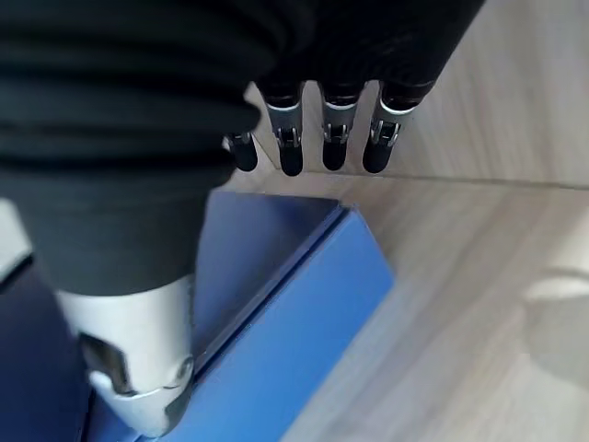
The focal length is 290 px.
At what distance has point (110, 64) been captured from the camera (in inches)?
1.50

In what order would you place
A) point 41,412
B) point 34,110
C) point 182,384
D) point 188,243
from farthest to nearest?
point 41,412 > point 182,384 > point 188,243 > point 34,110

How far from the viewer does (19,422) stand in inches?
4.24

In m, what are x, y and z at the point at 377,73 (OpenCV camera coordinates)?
(0.025, -0.041, 0.074)

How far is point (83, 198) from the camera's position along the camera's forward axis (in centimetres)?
3.9

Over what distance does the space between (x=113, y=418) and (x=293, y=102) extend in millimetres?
135

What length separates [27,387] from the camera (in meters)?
0.124

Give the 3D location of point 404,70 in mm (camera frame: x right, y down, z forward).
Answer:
(31, -41, 72)

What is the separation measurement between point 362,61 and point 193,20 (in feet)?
0.151

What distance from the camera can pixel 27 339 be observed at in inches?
6.20

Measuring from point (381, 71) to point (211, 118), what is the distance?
51 millimetres

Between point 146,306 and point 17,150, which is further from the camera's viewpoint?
point 146,306

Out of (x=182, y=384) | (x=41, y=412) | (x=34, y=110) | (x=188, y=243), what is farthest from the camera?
(x=41, y=412)

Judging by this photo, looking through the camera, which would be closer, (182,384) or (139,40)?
(139,40)

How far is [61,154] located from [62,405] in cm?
12.4

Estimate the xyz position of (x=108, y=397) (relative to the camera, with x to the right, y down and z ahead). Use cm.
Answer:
(-4.0, 3.9, 6.8)

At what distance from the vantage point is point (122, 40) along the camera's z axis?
3.8 centimetres

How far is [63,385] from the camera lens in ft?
0.404

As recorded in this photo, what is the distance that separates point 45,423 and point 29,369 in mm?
41

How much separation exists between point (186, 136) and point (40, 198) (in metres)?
0.021

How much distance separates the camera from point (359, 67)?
0.073 metres

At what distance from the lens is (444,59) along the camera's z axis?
7.0 cm

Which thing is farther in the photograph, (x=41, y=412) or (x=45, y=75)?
(x=41, y=412)
